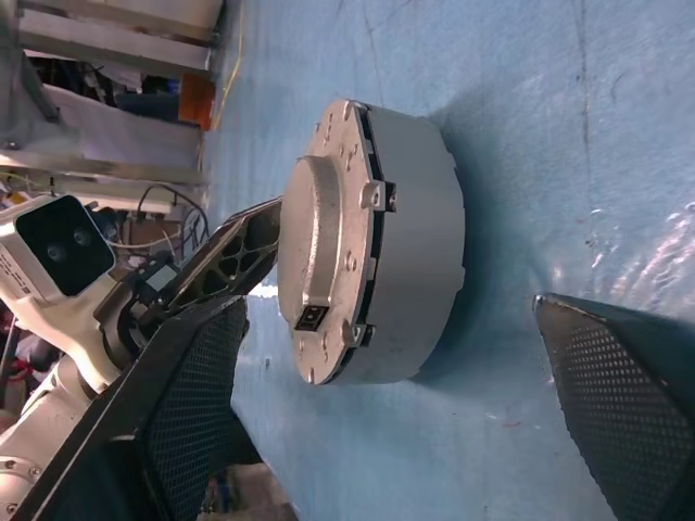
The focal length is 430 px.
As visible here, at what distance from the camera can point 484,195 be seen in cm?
13.3

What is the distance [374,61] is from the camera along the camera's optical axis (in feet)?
0.682

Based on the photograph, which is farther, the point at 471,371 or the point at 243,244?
the point at 243,244

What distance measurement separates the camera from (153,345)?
0.244ft

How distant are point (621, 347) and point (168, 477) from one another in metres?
0.075

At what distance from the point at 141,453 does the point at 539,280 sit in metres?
0.099

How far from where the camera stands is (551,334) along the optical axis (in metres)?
0.090

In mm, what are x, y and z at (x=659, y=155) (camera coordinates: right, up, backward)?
(65, 22, -87)

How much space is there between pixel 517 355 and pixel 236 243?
4.02 inches

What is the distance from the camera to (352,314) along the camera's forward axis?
4.36 inches

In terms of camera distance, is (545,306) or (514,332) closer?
(545,306)

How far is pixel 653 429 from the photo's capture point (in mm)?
64

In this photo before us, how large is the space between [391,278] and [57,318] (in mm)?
172

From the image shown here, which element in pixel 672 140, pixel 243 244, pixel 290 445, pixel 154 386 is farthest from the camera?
pixel 290 445

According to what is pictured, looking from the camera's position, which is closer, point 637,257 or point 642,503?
point 642,503

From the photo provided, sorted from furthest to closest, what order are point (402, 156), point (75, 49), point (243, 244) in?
point (75, 49)
point (243, 244)
point (402, 156)

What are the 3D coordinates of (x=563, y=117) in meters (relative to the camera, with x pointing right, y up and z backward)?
(0.056, 0.037, -0.108)

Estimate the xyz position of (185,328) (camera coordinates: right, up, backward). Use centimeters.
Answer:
(-2.9, -1.2, -7.9)

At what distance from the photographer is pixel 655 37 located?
8.8 cm

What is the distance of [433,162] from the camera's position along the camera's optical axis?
0.397 feet

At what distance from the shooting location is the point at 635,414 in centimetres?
6.7

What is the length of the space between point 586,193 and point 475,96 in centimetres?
5.6

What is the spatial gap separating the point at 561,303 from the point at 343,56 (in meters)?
0.204
